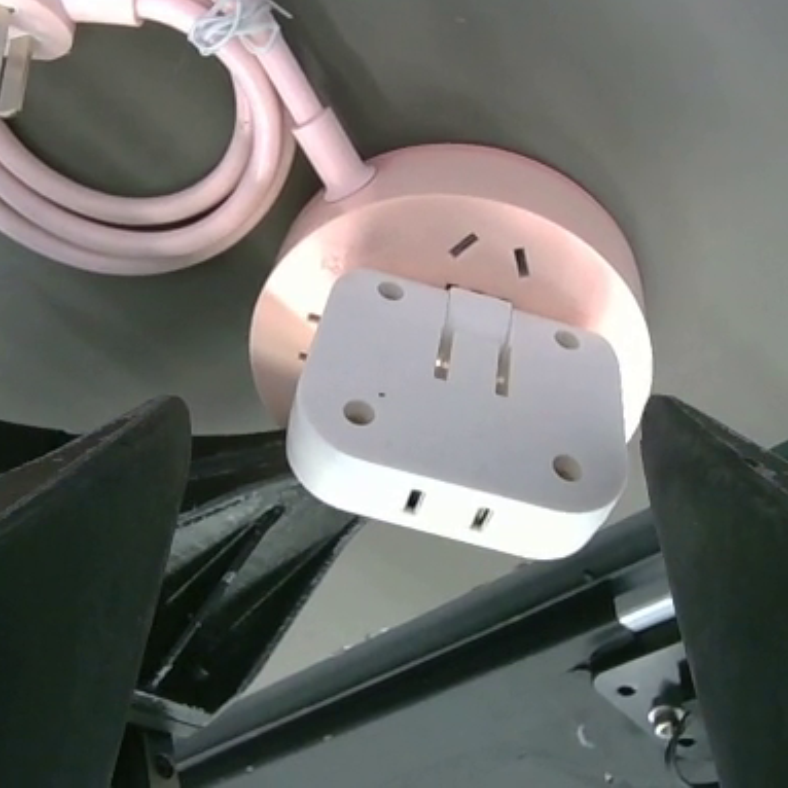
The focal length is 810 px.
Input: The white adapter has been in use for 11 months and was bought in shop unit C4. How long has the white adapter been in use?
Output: 11 months
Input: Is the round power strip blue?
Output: No, it's pink.
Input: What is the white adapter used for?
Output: It is used to plug electrical devices into a power outlet.
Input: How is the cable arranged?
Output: The cable is coiled up and tied.
